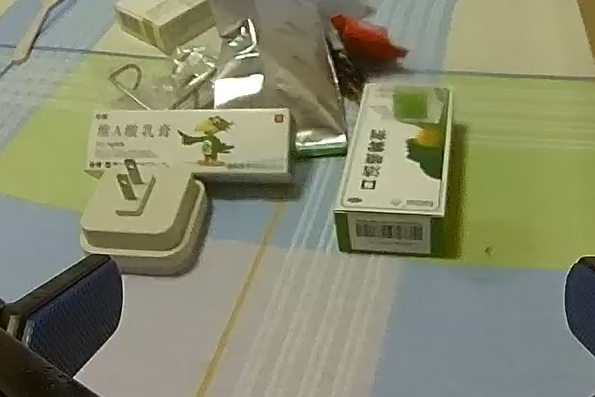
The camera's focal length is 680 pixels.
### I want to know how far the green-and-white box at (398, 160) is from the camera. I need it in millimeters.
365 mm

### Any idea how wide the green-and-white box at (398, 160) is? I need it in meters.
0.055 m

